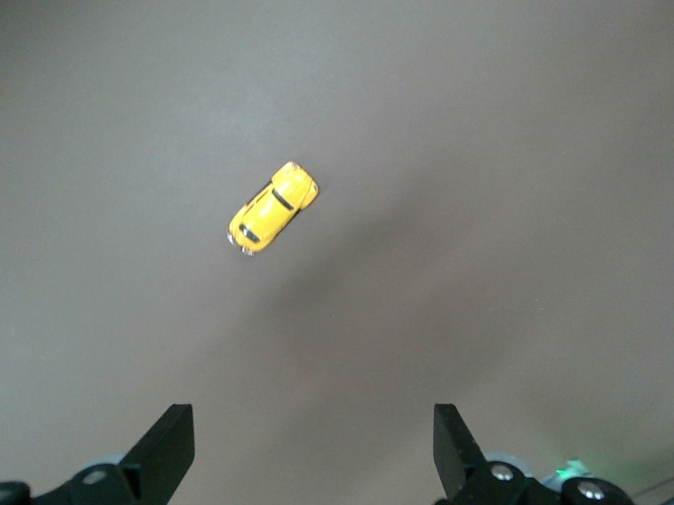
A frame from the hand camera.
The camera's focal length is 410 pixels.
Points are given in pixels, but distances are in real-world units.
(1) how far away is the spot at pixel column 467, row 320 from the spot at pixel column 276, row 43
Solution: 15.3 inches
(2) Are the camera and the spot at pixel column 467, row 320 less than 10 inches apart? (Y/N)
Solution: N
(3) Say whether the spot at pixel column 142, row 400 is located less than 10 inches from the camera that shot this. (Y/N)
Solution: N
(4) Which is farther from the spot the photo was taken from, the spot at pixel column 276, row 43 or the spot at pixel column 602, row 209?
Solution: The spot at pixel column 602, row 209
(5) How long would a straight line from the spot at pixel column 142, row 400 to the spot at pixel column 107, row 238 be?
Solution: 7.8 inches
